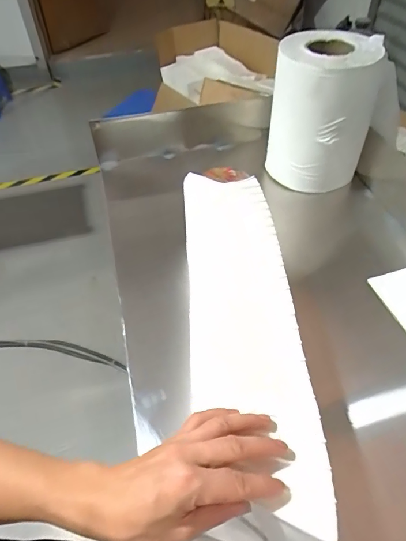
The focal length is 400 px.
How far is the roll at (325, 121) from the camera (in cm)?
72.1
